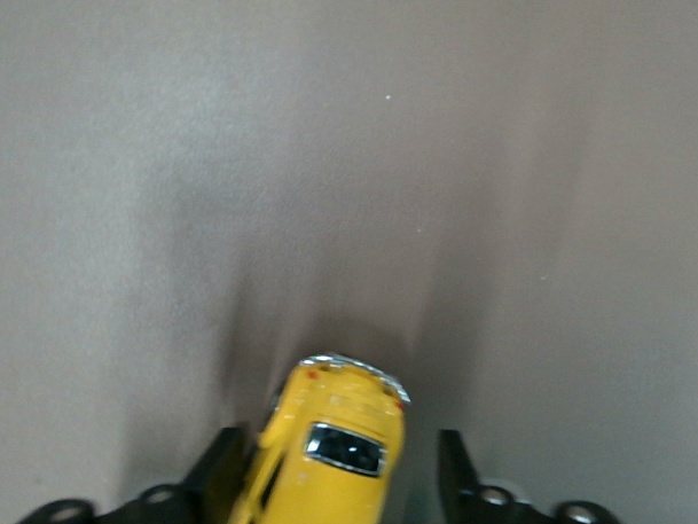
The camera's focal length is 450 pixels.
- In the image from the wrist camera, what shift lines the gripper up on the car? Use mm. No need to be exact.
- 1 mm to the left; 19 mm up.
